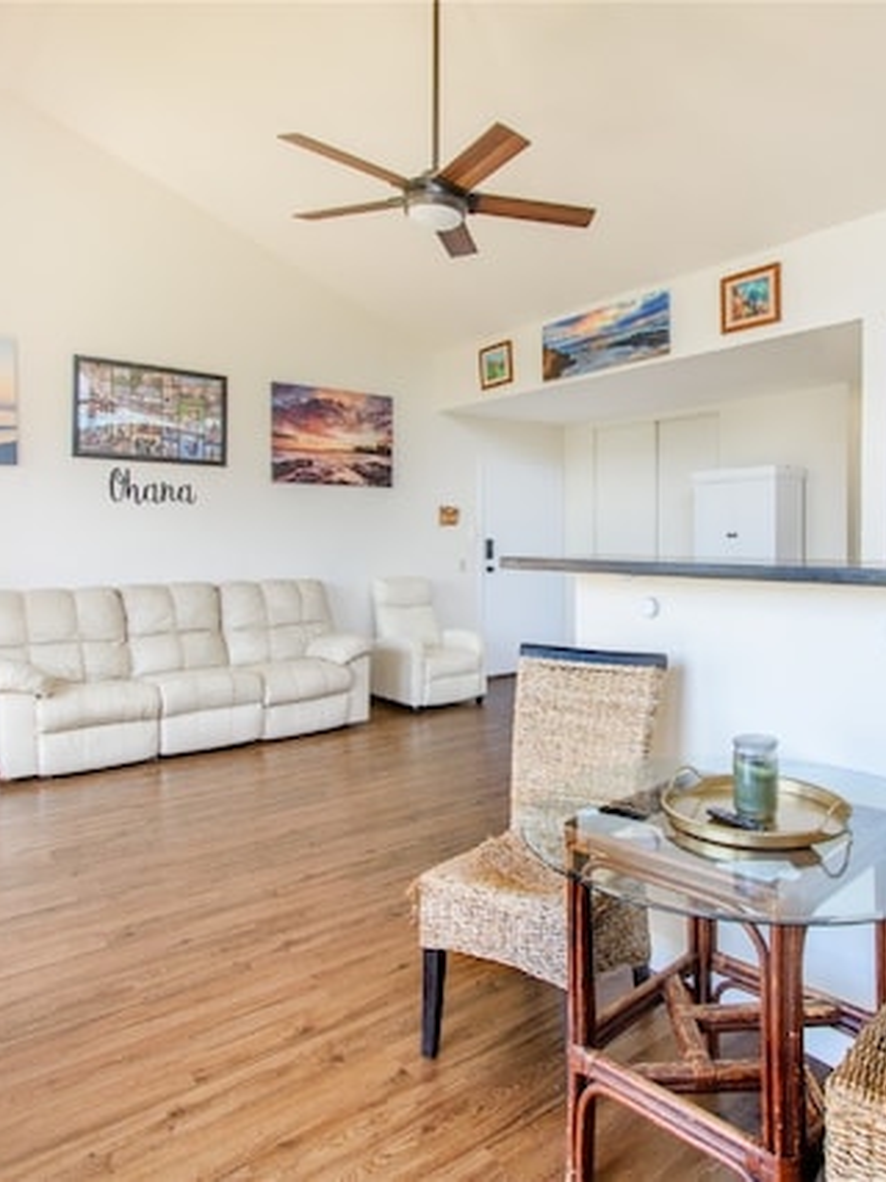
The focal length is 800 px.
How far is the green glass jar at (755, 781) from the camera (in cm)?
143.8
